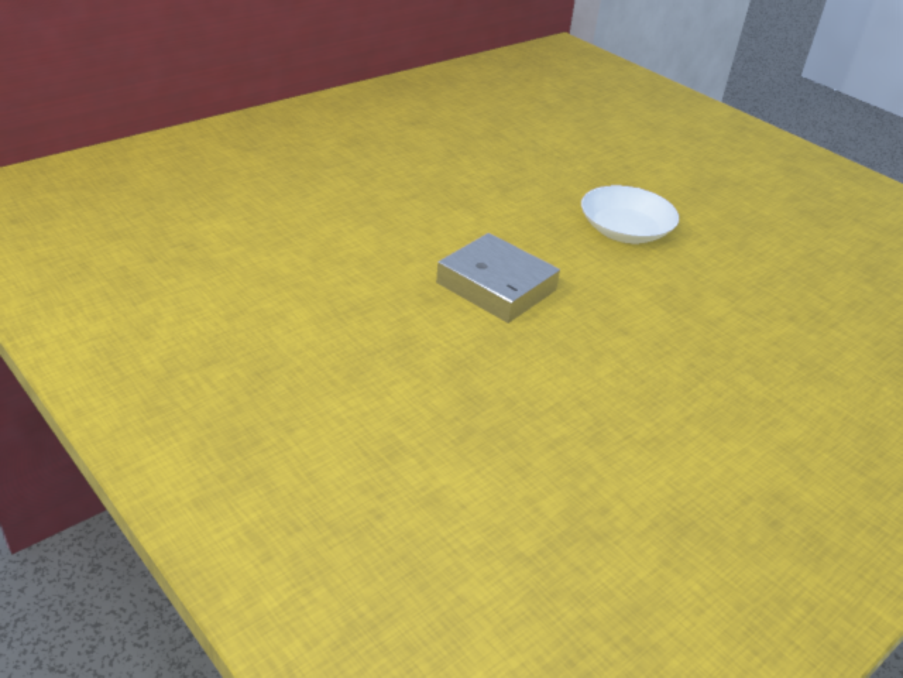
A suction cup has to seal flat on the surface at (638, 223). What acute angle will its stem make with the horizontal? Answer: 90 deg
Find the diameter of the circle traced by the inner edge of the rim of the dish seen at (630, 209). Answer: 0.117 metres
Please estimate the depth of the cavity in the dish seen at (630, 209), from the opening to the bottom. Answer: 0.021 metres
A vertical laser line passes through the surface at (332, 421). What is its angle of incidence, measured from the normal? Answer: 0 deg
